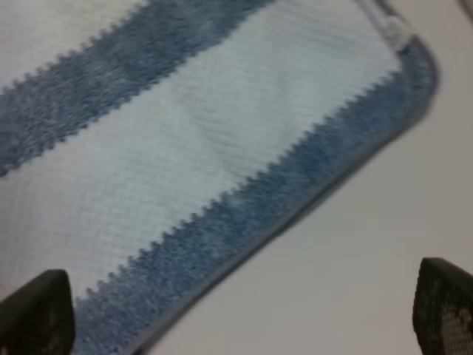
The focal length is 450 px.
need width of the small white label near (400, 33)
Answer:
~0.9 inches
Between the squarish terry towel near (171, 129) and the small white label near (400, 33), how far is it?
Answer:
~7.5 inches
